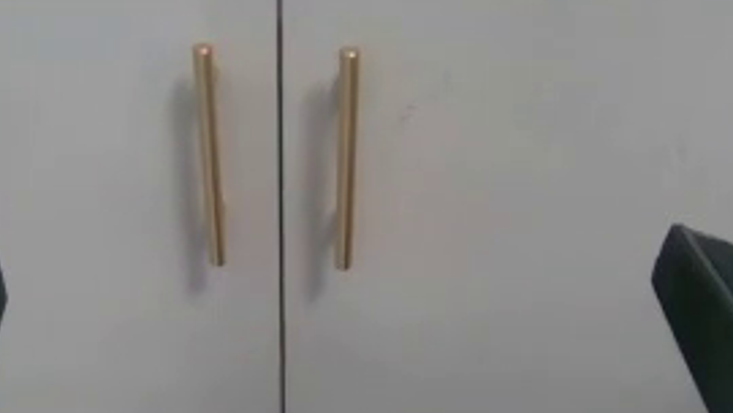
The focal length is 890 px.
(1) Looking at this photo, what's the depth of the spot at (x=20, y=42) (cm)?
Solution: It's about 47.7 centimeters away.
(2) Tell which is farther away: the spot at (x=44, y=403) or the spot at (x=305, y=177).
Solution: The farther one is the spot at (x=44, y=403).
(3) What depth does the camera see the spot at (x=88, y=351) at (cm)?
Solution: That's 60.2 centimeters.
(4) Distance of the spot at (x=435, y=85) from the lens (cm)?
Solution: Depth: 50.3 centimeters.
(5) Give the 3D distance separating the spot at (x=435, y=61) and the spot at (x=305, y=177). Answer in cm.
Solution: I get 10.1 centimeters.
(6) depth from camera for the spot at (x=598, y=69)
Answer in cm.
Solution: The camera is 50.3 centimeters from the spot at (x=598, y=69).
